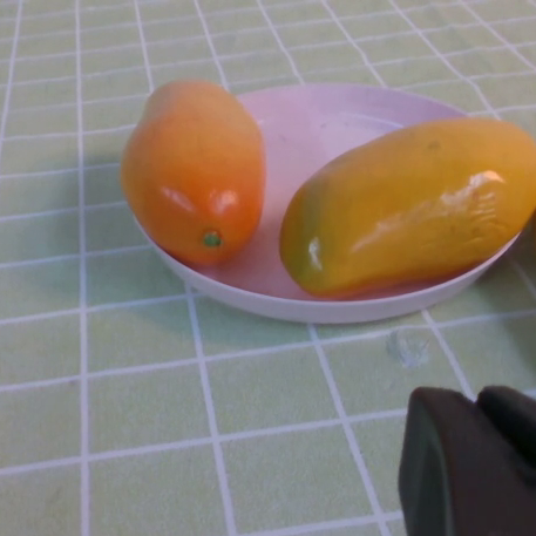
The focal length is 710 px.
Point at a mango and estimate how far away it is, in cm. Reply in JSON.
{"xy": [419, 204], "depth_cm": 26.9}
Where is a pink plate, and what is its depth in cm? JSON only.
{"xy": [314, 122], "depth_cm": 40.5}
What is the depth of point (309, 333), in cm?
29.2
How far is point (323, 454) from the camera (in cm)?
24.9
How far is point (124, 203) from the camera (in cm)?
37.2
